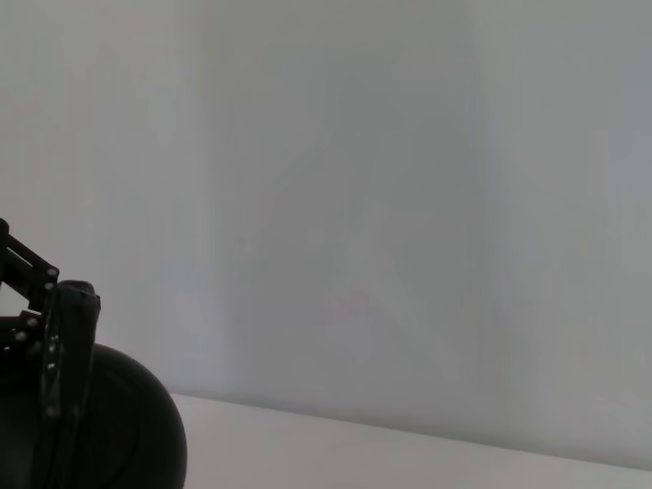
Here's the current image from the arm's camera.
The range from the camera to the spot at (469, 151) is 438mm.
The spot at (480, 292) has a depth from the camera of 459mm.
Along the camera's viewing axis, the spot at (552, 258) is 429mm out.
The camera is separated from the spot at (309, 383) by 558mm.
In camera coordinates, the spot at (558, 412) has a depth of 452mm.
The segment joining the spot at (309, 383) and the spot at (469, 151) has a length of 255mm.
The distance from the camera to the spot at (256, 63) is 503mm.
